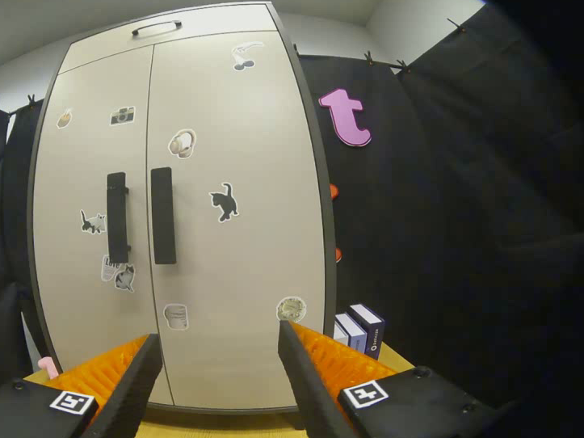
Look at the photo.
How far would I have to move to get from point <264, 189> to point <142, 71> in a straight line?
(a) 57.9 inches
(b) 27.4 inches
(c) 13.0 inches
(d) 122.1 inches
c
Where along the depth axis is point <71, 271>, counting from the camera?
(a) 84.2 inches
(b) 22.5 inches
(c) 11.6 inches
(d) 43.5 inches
c
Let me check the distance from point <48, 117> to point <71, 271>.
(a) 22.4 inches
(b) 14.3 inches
b
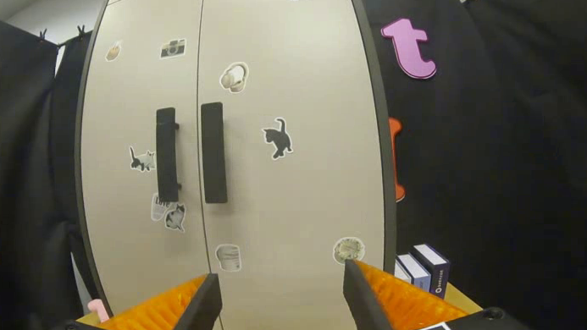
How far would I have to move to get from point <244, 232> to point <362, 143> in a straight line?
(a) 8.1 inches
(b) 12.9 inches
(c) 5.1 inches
a
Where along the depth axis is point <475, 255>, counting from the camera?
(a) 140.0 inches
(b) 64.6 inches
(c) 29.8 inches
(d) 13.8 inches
c
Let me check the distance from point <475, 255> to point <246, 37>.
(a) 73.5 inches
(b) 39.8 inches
b
